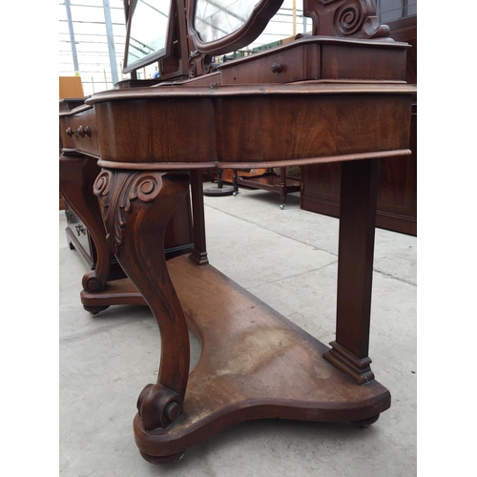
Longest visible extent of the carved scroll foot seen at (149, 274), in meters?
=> close to 0.478 meters
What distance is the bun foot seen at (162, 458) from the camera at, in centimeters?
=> Approximately 125.2 centimeters.
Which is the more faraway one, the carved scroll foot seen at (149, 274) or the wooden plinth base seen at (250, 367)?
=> The wooden plinth base is the farther one.
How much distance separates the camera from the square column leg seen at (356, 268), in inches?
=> That's 54.2 inches.
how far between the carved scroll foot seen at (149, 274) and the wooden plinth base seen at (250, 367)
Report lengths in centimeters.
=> I get 40.7 centimeters.
